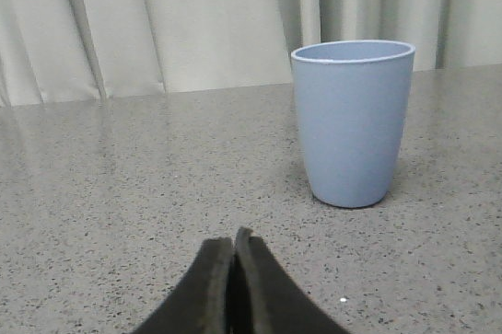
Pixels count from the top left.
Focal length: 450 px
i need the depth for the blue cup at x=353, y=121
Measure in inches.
approximately 11.1 in
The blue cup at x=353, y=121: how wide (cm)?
approximately 6.8 cm
